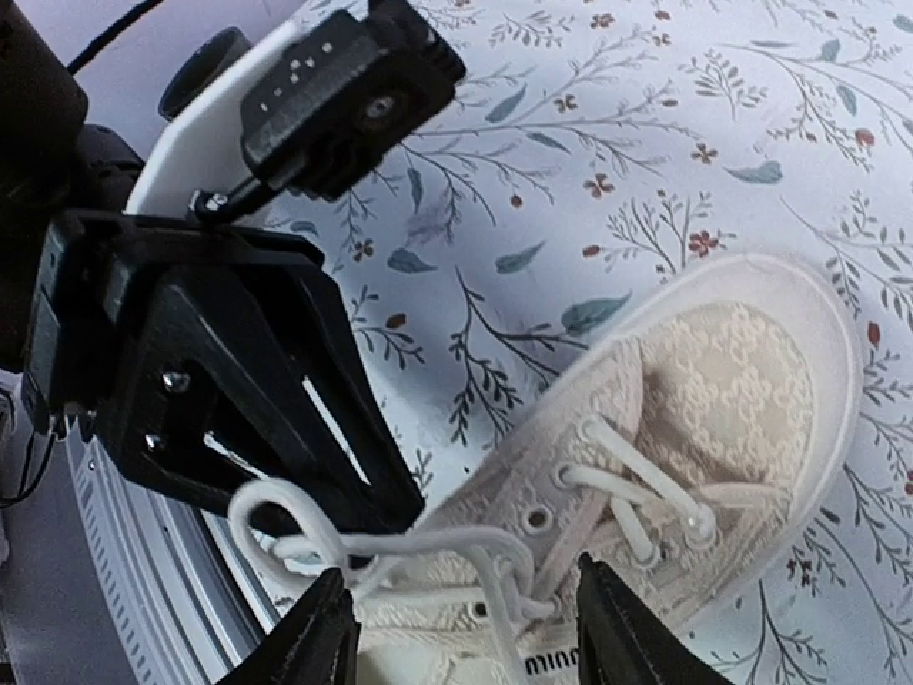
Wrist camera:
The distance from the camera to the shoe located at (682, 450) is 0.14 metres.
The side offset from the fingertips to the shoe located at (682, 450) works out to 0.07 metres to the right.
